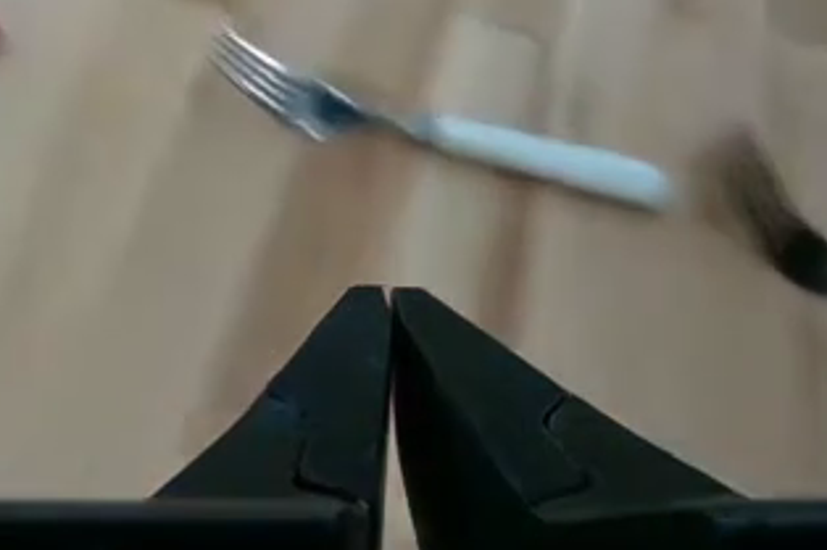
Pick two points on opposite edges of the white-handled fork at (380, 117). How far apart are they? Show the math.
Actual span ~ 17.2 cm
Endpoints: (216, 65), (660, 208)
Span in pixels = sqrt((660 - 216)**2 + (208 - 65)**2) = 466 px
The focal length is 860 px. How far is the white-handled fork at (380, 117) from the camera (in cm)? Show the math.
Depth = focal length * actual span / span in pixels = 860 * 17.2 / 466 = 31.7 cm
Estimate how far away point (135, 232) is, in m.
0.280
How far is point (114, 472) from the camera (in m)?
0.233
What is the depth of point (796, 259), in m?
0.296
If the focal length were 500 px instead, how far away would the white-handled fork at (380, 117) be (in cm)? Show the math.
Depth = focal length * actual span / span in pixels = 500 * 17.2 / 466 = 18.5 cm
